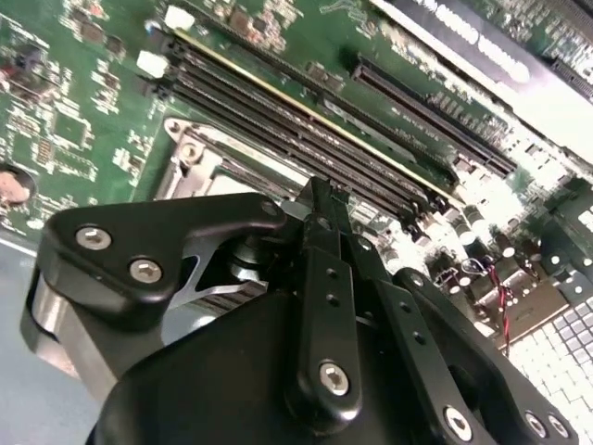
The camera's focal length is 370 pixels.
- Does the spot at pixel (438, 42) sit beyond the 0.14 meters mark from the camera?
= No.
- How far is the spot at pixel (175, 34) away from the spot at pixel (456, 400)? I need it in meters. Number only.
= 0.151
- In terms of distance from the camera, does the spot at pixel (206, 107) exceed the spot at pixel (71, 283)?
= Yes.
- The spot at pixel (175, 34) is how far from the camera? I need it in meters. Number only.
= 0.143
